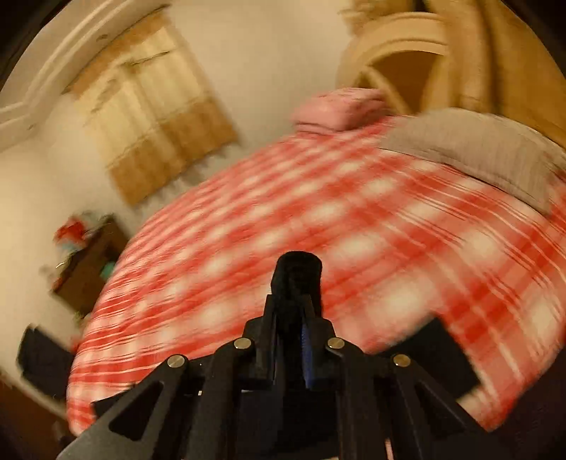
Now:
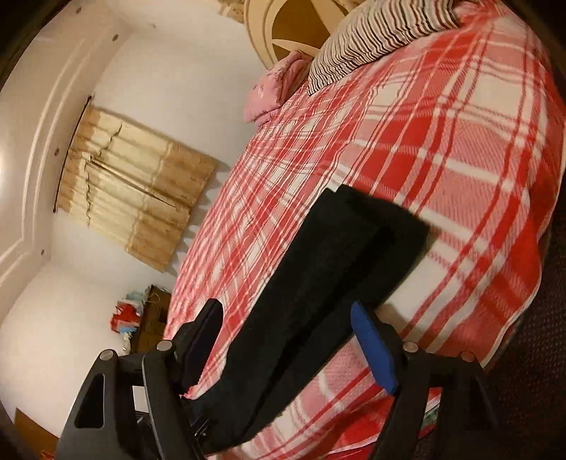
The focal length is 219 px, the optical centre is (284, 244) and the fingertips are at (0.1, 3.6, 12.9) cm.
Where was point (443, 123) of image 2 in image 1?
[508, 315]
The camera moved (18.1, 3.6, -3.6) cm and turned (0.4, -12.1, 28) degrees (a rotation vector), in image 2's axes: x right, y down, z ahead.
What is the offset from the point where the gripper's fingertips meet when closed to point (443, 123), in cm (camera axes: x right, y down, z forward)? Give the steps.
In image 1: (508, 315)
Lens distortion: too large to triangulate
Estimated depth ~ 11.8 cm
Right of the camera ~ 12.7 cm
Down from the camera ~ -9.6 cm
Offset = (right, down, depth) - fingertips = (12.7, -9.6, 11.8) - (0.1, 3.6, 12.9) = (12.6, -13.2, -1.1) cm
Between the fingers? no
